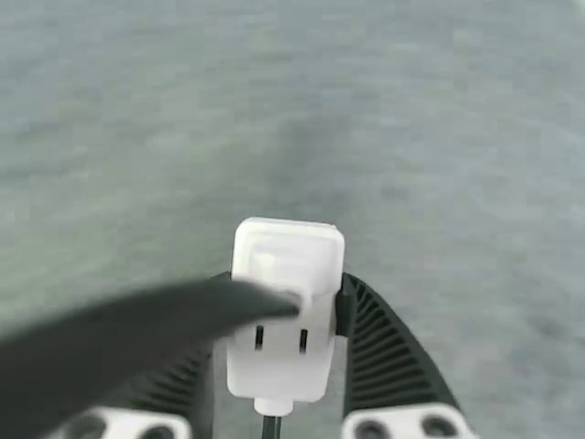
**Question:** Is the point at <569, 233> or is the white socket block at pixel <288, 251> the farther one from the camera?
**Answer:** the point at <569, 233>

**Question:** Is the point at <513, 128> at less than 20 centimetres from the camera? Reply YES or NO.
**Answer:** NO

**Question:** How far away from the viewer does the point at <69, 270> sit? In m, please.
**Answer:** 0.215 metres

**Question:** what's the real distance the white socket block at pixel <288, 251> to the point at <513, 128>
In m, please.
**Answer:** 0.238 metres

